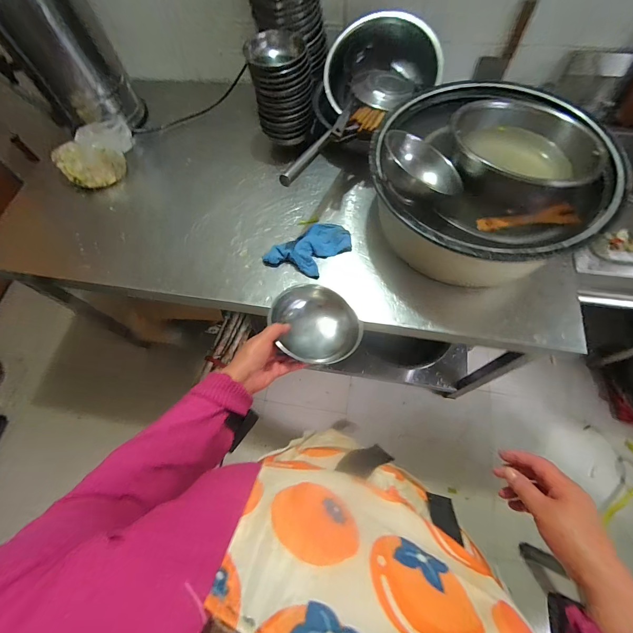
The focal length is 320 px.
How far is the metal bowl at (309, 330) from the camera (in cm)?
58.5
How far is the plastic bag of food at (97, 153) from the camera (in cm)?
89.9
